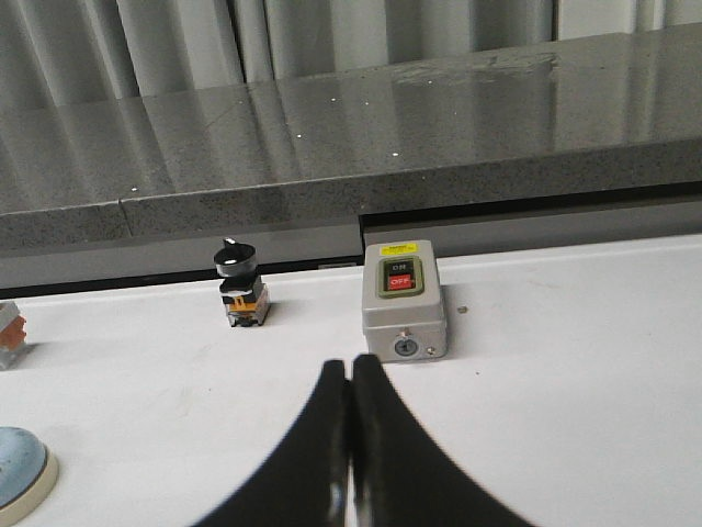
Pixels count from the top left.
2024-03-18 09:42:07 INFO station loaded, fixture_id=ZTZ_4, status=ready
What distance is there between the point at pixel (19,467) and pixel (171,45) (centimetres)? Format: JSON

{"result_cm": 90}

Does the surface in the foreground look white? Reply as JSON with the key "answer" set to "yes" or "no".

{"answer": "yes"}

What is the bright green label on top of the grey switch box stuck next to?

The label on the grey box is yellow, not green, and it is next to the red and black switch.

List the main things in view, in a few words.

Grey switch box, black and orange component, round blue-topped object, orange and grey item, stone slab, black gripper

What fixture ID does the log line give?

The log line gives the fixture ID as ZTZ_4.

Need depth of the point at pixel (19,467) from the camera. In centimetres, please. Format: JSON

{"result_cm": 32}

